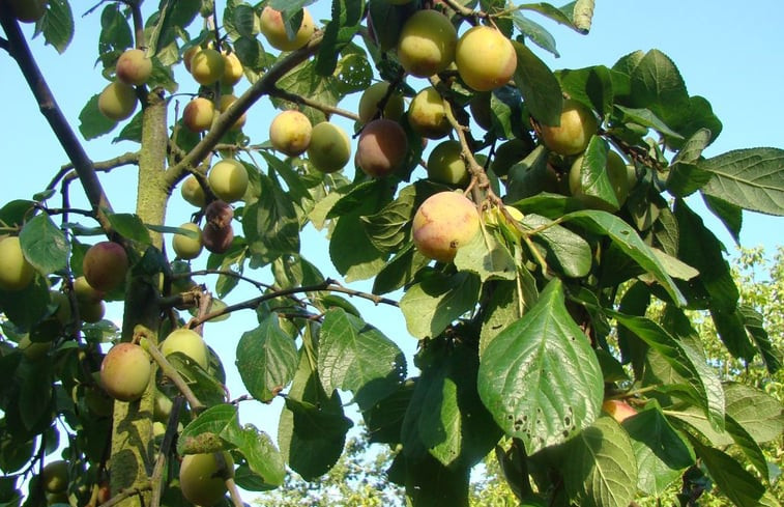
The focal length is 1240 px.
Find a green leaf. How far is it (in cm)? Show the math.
Position in the image: (541, 375)
Edges: (536, 450), (555, 278)
Span in pixels = sqrt((555 - 536)**2 + (450 - 278)**2) = 173 px
Physical span ~ 8.0 cm
Distance from the camera = focal length * physical span / span in pixels = 1240 * 8.0 / 173 = 57.3 cm
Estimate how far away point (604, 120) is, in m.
0.70
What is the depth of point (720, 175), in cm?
70.3
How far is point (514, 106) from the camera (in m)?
0.75
